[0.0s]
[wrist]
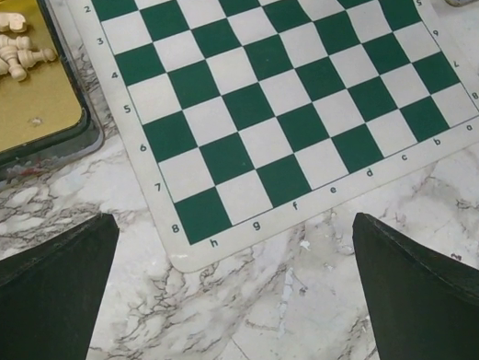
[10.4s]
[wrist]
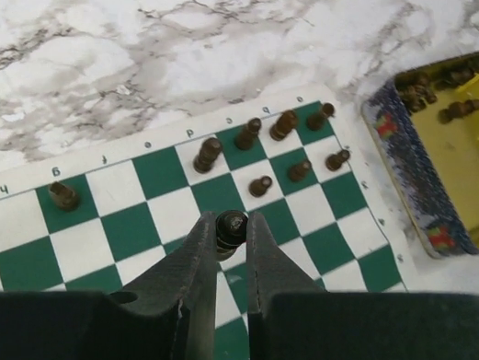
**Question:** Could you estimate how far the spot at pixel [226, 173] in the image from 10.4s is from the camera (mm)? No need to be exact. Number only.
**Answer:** 343

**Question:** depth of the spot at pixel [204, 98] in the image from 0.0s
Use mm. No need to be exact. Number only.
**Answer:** 355

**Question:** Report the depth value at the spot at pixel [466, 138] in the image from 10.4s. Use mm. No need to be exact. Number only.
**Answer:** 412

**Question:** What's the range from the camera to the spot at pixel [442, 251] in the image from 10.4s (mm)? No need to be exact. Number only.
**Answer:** 348

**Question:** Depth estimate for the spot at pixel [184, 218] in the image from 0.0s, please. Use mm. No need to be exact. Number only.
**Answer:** 327

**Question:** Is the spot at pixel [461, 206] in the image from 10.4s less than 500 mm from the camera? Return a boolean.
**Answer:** True

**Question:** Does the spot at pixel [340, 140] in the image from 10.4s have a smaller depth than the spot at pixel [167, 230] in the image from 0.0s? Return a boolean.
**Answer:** False

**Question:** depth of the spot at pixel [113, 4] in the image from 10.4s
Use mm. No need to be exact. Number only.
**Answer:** 363

